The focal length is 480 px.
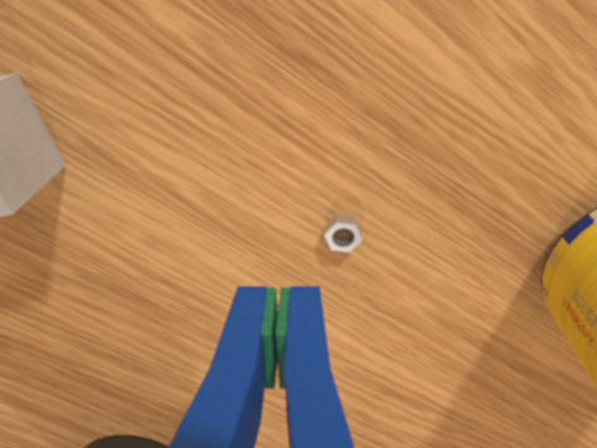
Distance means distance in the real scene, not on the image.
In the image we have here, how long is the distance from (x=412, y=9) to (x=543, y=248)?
4.36 inches

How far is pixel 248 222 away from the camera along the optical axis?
0.190 m

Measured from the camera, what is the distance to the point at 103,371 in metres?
0.238

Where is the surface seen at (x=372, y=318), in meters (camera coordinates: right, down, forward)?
(0.033, 0.042, 0.215)

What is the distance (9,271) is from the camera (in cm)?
20.7

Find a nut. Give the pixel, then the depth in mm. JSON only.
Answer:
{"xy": [345, 241], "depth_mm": 190}

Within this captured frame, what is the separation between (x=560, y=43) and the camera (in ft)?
0.491

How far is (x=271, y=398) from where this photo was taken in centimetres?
24.5

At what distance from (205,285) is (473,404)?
14.7cm

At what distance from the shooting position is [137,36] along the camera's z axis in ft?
0.503

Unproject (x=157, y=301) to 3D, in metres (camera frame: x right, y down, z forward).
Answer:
(-0.062, 0.034, 0.214)

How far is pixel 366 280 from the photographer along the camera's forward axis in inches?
8.03

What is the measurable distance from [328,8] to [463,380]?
0.183 meters

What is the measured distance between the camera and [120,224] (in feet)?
0.632
